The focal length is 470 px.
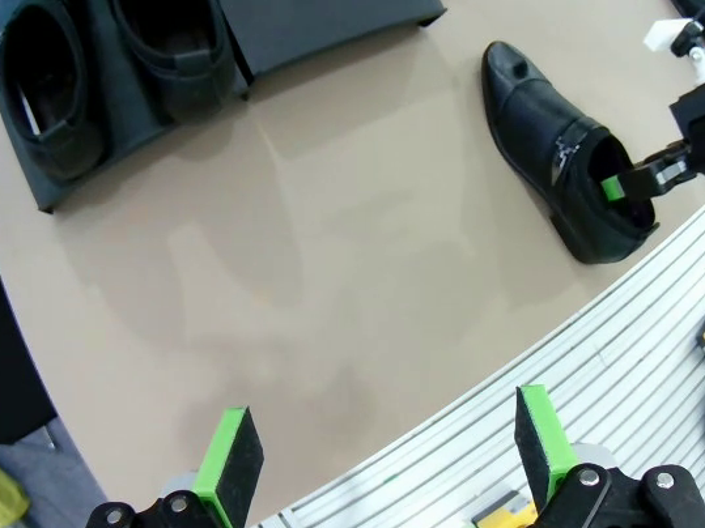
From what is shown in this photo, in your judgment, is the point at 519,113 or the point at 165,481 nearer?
the point at 165,481

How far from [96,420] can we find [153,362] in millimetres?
82

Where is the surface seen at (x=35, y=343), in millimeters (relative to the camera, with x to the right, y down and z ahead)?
(-303, 72, 379)

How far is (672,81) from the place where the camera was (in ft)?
1.857

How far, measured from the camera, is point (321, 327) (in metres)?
0.427

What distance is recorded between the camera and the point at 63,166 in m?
0.304

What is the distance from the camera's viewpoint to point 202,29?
36.3 cm

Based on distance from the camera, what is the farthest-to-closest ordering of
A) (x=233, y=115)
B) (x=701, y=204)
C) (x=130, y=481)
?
(x=701, y=204)
(x=233, y=115)
(x=130, y=481)

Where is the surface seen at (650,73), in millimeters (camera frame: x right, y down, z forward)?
(429, -283, 557)

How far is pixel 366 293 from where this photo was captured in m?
0.438

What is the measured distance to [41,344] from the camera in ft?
1.246

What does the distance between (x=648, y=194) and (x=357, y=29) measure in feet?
1.007

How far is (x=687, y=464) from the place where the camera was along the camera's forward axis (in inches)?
24.14

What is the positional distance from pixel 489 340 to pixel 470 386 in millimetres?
49

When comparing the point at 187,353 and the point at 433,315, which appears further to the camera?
the point at 433,315

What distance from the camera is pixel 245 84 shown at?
1.281 ft

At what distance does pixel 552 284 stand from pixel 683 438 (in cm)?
45.9

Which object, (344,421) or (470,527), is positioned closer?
(344,421)

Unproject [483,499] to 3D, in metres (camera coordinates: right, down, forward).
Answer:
(0.169, 0.311, 0.556)

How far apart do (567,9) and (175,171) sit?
0.546 metres

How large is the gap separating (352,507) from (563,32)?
2.204ft

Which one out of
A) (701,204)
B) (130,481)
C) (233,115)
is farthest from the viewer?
(701,204)

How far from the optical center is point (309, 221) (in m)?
0.440
